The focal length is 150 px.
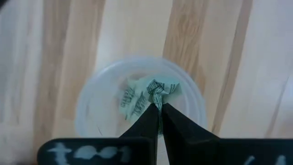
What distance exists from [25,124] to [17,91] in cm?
4.7

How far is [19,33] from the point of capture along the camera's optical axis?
19.1 centimetres

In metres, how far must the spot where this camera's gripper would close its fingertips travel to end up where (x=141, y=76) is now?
0.094

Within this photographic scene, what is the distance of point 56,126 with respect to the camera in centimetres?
20.3

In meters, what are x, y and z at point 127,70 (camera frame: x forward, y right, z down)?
(0.196, -0.027, -0.018)

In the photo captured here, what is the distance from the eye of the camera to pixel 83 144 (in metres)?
0.034

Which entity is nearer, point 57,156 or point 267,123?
point 57,156

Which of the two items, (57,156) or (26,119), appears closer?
(57,156)

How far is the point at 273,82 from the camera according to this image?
0.200 metres

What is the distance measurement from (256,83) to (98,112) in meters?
0.219

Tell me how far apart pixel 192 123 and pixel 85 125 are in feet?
0.571

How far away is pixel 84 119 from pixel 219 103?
0.187 m

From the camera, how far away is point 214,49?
195 mm

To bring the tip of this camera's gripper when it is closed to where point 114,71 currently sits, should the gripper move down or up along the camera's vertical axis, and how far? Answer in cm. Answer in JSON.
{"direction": "up", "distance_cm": 3.6}

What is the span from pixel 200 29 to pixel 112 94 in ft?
0.474

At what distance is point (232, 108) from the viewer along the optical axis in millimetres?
203

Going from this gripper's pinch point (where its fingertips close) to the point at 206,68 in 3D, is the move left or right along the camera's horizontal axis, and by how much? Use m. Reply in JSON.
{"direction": "right", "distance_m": 0.068}

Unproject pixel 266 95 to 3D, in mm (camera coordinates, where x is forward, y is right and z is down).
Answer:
(201, 163, 15)

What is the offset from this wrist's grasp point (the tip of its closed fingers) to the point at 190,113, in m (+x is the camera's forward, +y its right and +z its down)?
(0.093, 0.048, 0.021)

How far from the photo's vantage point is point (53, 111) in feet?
0.660

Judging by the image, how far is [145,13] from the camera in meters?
0.190

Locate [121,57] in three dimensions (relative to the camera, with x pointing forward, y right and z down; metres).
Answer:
(0.195, -0.034, -0.035)

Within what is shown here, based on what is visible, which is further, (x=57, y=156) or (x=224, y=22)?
(x=224, y=22)

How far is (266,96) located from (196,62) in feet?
0.355

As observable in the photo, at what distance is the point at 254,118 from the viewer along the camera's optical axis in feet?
0.667
